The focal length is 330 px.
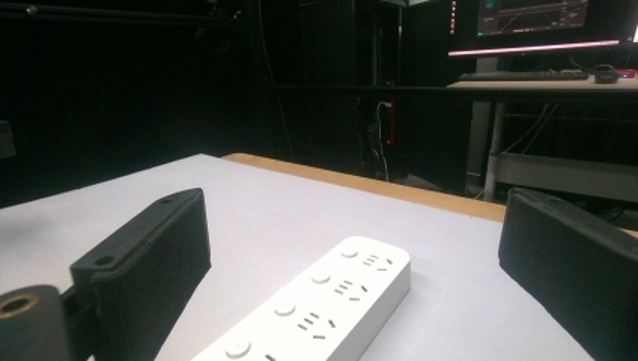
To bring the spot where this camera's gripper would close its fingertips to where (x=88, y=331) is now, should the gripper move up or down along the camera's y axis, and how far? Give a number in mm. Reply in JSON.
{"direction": "down", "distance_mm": 19}

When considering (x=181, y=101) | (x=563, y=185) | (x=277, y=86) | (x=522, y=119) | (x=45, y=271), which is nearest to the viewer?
(x=45, y=271)

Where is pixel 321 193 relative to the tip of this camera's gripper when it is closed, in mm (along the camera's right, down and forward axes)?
(-4, 14, 412)

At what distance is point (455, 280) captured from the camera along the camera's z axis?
0.305 metres

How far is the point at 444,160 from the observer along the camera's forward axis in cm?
222.1

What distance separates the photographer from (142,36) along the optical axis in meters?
1.111

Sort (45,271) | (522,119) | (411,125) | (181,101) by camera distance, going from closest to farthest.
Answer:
(45,271) → (181,101) → (522,119) → (411,125)

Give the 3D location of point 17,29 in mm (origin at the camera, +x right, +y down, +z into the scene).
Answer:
(-810, -406, 878)

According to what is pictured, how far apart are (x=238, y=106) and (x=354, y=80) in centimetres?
61.9

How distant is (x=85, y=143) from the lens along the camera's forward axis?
1.021 metres

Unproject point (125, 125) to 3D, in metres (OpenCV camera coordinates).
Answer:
(-0.657, -0.186, 1.108)

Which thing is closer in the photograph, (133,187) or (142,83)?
(133,187)

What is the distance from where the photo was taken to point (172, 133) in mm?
1246

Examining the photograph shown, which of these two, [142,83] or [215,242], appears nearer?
[215,242]

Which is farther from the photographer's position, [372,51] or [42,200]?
[372,51]

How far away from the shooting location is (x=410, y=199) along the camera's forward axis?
513 mm

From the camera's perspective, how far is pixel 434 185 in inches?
89.56

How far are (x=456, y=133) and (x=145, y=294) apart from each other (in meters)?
2.297

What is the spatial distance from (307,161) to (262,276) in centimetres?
158.4

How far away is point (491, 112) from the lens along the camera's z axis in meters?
2.032

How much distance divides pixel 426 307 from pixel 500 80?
131.2 centimetres

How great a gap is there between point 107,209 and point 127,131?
28.89 inches

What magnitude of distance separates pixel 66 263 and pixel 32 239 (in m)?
0.103

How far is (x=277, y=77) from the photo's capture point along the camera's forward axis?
1.671 metres

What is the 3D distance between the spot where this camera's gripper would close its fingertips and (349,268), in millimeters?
183

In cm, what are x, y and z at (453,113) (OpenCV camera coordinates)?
(87.4, -43.1, 211.0)

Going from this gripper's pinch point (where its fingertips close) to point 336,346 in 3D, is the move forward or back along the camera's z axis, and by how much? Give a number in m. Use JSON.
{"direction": "forward", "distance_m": 0.092}
